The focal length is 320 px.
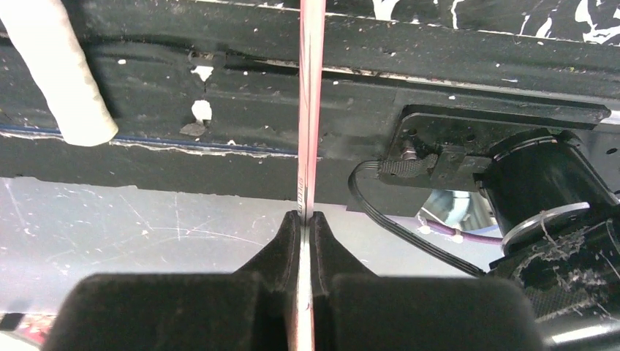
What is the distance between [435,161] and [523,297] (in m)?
0.21

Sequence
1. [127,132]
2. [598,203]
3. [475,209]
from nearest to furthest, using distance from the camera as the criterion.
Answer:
[598,203] → [127,132] → [475,209]

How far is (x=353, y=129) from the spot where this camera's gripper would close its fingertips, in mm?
92

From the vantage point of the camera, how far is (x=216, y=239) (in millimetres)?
328

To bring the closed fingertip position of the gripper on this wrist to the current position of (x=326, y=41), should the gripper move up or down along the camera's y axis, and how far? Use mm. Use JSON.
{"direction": "up", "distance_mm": 94}

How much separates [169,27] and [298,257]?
14.8cm

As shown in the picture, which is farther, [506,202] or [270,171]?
[270,171]

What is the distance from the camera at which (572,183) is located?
6.92 inches

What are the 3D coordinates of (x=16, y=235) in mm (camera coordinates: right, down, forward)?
(-311, 59, 330)

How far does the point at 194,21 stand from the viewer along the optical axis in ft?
0.54

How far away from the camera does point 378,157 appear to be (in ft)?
0.78

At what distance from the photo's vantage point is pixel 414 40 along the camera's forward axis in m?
0.17

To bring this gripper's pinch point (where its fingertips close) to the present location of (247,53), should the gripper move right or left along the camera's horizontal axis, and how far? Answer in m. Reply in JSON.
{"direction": "left", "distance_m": 0.034}

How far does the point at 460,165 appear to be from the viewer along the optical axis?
0.767ft

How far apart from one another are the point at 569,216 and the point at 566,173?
0.03 metres

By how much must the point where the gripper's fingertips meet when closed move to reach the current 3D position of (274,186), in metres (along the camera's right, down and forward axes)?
(-0.028, -0.013, 0.111)

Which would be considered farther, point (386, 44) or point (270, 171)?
point (270, 171)

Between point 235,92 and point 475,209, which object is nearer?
point 235,92

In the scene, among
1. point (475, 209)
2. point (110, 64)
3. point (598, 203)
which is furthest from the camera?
point (475, 209)

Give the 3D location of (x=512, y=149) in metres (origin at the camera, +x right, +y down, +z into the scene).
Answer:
(0.133, -0.019, 0.206)

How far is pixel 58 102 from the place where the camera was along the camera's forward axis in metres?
0.17

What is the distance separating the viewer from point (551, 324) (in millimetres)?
139

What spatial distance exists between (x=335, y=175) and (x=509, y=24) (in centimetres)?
14.4

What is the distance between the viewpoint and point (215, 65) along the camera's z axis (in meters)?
0.18

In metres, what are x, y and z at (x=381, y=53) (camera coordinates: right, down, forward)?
(0.040, -0.070, 0.176)

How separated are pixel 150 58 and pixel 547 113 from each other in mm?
248

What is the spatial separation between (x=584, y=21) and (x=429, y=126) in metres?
0.09
